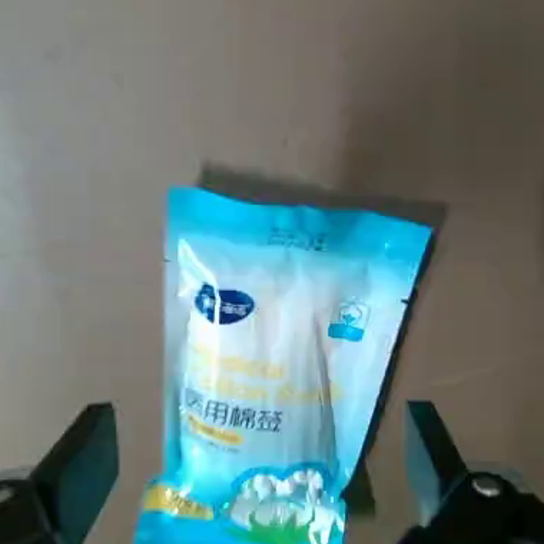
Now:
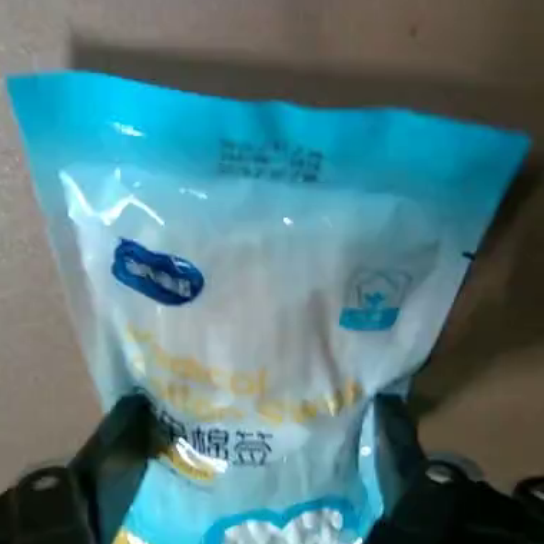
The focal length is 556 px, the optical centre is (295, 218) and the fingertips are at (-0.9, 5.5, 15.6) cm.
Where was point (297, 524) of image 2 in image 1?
[290, 480]
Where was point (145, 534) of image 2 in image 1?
[182, 487]
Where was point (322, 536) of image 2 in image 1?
[309, 490]
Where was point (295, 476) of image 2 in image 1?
[295, 442]
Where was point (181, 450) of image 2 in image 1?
[222, 423]
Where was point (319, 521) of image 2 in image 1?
[306, 479]
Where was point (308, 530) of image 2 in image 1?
[299, 485]
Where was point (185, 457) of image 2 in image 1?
[224, 428]
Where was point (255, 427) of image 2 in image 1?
[273, 406]
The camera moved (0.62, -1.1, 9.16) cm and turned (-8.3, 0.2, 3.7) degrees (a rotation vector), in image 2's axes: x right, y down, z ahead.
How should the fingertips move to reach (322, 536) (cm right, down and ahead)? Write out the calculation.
Same point in image 1: (309, 490)
Lens distortion: small
With the camera's turn undone = (309, 490) rotated by (8.3, -0.2, -3.7) degrees = (320, 395)
Shift in y = 395 - 536 = -141 px
Pixels from centre = 395 - 218 = 177 px
Depth = (focal length * move down - pixels from centre * move ahead) / shift = (556 * (-1.1) - 177 * 9.16) / (-141) = (-611.6 - 1621.32) / (-141) = -2232.92 / (-141) = 15.8 cm
Right of the camera = (x - centre x) * depth / focal length = (322 - 295) * 15.8 / 556 = 0.8 cm
Down from the camera = (y - centre y) * depth / focal length = (536 - 218) * 15.8 / 556 = 9.0 cm
From the fingertips = (right, down, depth) - fingertips = (0.8, 9.0, 15.8) - (-0.9, 5.5, 15.6) = (1.7, 3.5, 0.2) cm
If I closed now, would that point be between the fingertips? no
